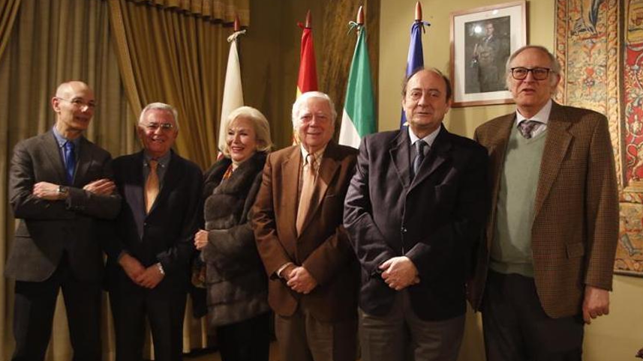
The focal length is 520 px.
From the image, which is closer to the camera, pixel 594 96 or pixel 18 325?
pixel 18 325

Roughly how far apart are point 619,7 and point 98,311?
9.80ft

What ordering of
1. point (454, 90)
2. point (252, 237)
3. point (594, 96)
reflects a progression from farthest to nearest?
point (454, 90) > point (594, 96) > point (252, 237)

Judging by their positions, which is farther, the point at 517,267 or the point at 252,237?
the point at 252,237

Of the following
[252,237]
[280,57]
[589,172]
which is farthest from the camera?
[280,57]

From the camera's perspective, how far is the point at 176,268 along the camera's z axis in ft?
7.93

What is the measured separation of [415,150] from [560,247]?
0.59 metres

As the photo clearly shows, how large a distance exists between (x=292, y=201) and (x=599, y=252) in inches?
43.9

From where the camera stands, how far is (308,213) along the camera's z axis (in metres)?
2.08

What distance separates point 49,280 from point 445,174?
1.77m

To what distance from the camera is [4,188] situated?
9.38 feet

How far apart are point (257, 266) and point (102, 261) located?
0.78 meters

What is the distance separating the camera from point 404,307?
1832 millimetres

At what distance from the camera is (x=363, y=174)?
1.99m

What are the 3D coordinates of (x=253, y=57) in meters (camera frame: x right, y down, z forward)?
(-0.54, -0.98, 4.18)

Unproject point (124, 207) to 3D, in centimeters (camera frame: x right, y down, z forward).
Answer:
(-92, 13, 245)

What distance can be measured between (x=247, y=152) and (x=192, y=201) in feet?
1.20

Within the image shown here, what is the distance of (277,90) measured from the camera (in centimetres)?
437

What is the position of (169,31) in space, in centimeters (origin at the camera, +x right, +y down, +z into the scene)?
(-103, -101, 357)

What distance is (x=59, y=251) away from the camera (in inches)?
91.3

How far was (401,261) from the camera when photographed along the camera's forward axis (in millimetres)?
1774

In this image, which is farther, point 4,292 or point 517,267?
point 4,292

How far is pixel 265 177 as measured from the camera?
7.40ft
